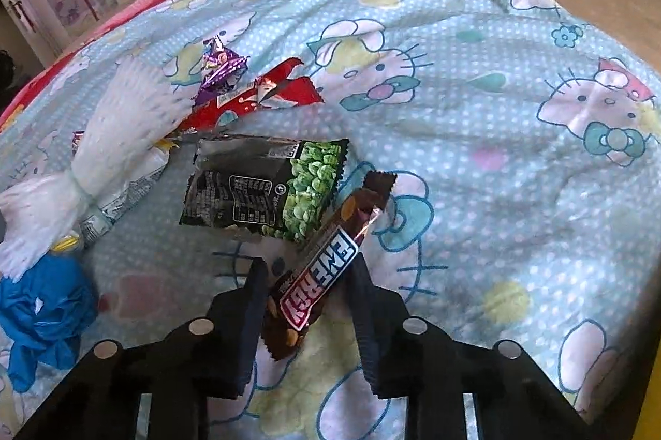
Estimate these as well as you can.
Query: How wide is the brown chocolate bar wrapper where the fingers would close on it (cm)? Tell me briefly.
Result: Approximately 1.6 cm.
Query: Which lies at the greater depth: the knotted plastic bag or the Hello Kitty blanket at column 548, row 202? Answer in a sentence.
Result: The knotted plastic bag is the farther one.
